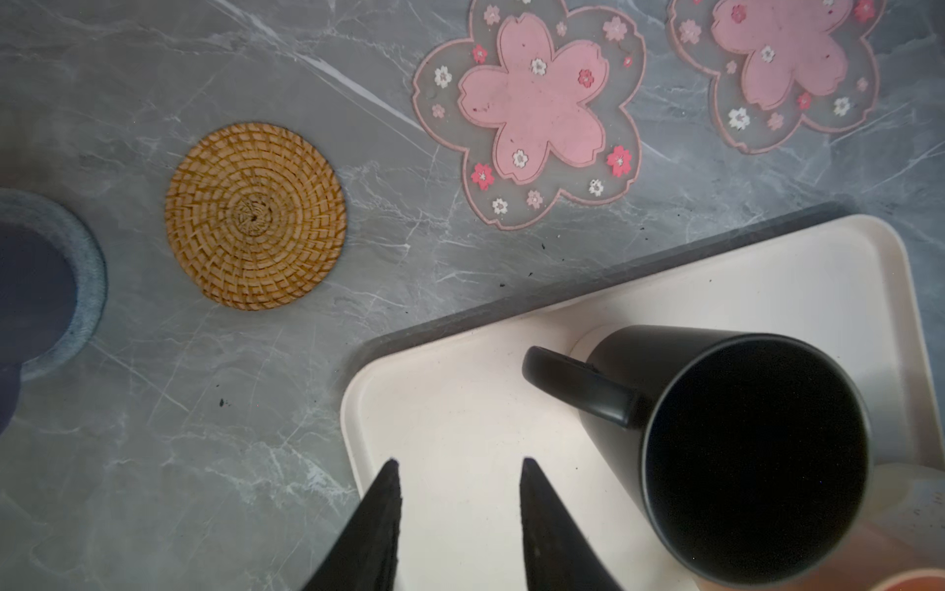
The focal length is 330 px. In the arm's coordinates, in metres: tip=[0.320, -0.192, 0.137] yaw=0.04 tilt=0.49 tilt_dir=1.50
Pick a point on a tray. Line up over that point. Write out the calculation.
Tray: pixel (441, 407)
Where the gripper would land: (446, 377)
Error right in the picture ~ -0.004 m
Error up in the picture ~ -0.019 m
Picture right, in the arm's axes = (cos(yaw), sin(yaw)) = (cos(0.04), sin(0.04)) = (0.999, 0.040)
Picture up, in the arm's axes = (-sin(yaw), cos(yaw)) = (-0.040, 0.999)
Move = error right * picture right + error up * picture up = -0.004 * (0.999, 0.040) + (-0.019) * (-0.040, 0.999) = (-0.003, -0.019) m
New position = tip + move = (0.320, -0.192) + (-0.003, -0.019) = (0.317, -0.211) m
Length of the move = sqrt((-0.003)**2 + (-0.019)**2) = 0.019 m
Already lined up (within 0.02 m)? 0.019 < 0.02, so yes
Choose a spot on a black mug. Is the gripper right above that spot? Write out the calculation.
Black mug: pixel (726, 423)
Where the gripper would land: (446, 377)
Error right in the picture ~ 0.142 m
Error up in the picture ~ -0.014 m
Picture right, in the arm's axes = (cos(yaw), sin(yaw)) = (cos(0.04), sin(0.04)) = (0.999, 0.040)
Picture up, in the arm's axes = (-sin(yaw), cos(yaw)) = (-0.040, 0.999)
Move = error right * picture right + error up * picture up = 0.142 * (0.999, 0.040) + (-0.014) * (-0.040, 0.999) = (0.142, -0.008) m
New position = tip + move = (0.320, -0.192) + (0.142, -0.008) = (0.462, -0.200) m
Length of the move = sqrt(0.142**2 + (-0.008)**2) = 0.142 m
Lined up (within 0.02 m)? 0.142 >= 0.02, so no
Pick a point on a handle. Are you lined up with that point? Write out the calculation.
Handle: pixel (552, 372)
Where the gripper would land: (446, 377)
Error right in the picture ~ 0.042 m
Error up in the picture ~ 0.018 m
Picture right, in the arm's axes = (cos(yaw), sin(yaw)) = (cos(0.04), sin(0.04)) = (0.999, 0.040)
Picture up, in the arm's axes = (-sin(yaw), cos(yaw)) = (-0.040, 0.999)
Move = error right * picture right + error up * picture up = 0.042 * (0.999, 0.040) + 0.018 * (-0.040, 0.999) = (0.041, 0.020) m
New position = tip + move = (0.320, -0.192) + (0.041, 0.020) = (0.361, -0.172) m
Length of the move = sqrt(0.041**2 + 0.020**2) = 0.046 m
Lined up (within 0.02 m)? 0.046 >= 0.02, so no
